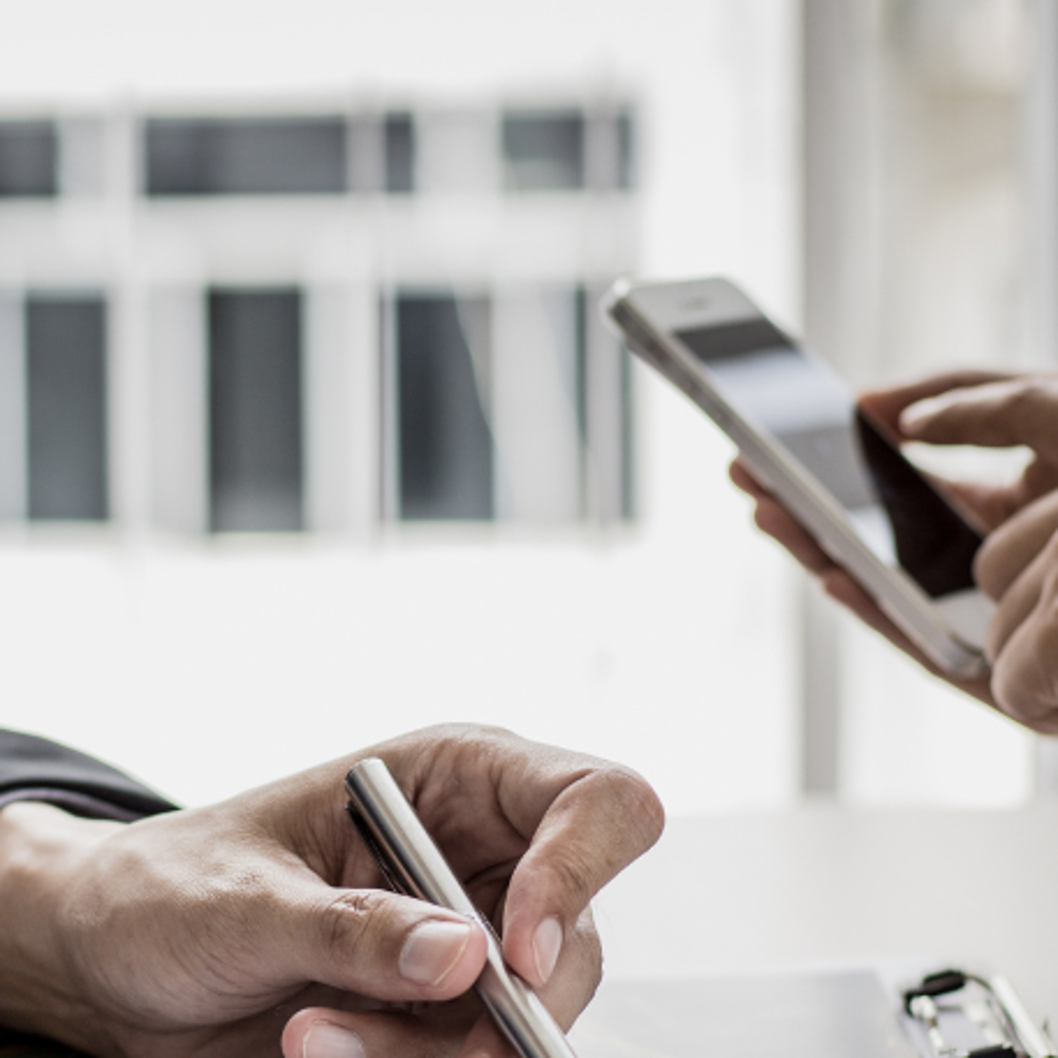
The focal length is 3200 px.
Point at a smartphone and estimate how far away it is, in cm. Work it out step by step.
Location: (816, 457)
Opposite edges: (635, 283), (982, 667)
Apparent size = √((982 - 635)² + (667 - 283)²) = 518 px
Actual size ≈ 13.2 cm
Distance = focal length × actual size / apparent size = 3200 × 13.2 / 518 = 81.5 cm
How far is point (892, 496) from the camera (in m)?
0.811
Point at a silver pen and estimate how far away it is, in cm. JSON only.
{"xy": [494, 973], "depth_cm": 62.5}
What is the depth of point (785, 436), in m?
0.816
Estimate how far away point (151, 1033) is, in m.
0.686
